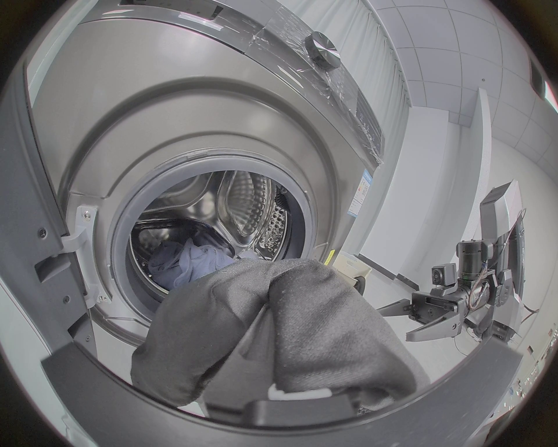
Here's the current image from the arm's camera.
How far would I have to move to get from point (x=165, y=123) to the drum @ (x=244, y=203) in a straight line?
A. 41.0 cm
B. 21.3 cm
A
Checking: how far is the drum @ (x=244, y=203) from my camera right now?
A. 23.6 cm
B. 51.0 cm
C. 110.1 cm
B
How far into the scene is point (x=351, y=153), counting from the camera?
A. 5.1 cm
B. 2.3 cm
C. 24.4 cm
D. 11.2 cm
C
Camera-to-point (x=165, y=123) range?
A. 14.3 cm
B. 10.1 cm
B
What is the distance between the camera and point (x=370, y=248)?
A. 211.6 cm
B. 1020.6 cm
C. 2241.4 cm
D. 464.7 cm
A
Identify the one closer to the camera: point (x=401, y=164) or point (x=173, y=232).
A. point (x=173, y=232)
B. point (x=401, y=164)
A
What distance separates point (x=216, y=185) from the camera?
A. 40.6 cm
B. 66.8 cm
A
